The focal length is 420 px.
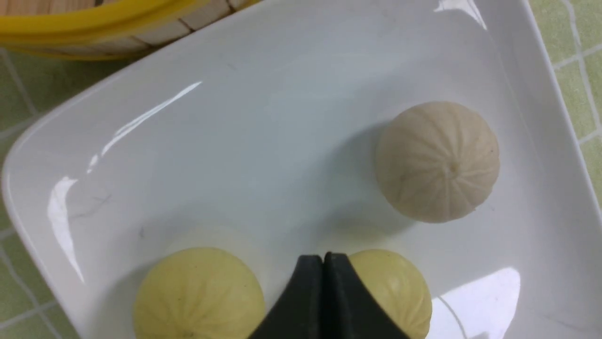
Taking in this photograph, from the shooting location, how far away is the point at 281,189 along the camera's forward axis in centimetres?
20.2

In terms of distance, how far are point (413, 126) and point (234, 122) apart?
80mm

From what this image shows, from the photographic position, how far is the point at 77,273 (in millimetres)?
192

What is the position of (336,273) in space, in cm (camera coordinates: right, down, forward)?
(0.8, 2.3, 10.1)

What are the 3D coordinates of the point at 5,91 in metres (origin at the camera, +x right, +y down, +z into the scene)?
(-0.133, -0.037, 0.191)

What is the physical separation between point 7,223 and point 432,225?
0.20 metres

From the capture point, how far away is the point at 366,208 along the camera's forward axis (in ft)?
0.68

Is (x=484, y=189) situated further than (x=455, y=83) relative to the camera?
No

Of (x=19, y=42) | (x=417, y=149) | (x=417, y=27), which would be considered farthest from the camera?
(x=417, y=27)

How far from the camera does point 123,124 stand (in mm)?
184

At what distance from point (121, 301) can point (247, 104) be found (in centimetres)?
11.1

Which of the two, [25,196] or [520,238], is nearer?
[25,196]

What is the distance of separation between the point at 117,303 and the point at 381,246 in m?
0.13

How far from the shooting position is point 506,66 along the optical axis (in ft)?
0.69

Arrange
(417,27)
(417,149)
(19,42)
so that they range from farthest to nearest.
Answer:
(417,27)
(417,149)
(19,42)

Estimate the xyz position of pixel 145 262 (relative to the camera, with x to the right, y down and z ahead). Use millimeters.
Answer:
(-75, 41, 203)

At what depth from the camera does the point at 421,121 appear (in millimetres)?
171

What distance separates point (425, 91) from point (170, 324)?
0.502ft

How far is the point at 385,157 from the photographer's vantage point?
0.18 meters

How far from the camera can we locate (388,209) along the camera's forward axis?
0.683ft

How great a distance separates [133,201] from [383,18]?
14.1cm

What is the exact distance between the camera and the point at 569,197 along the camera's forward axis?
0.732ft

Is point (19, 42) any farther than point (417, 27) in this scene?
No
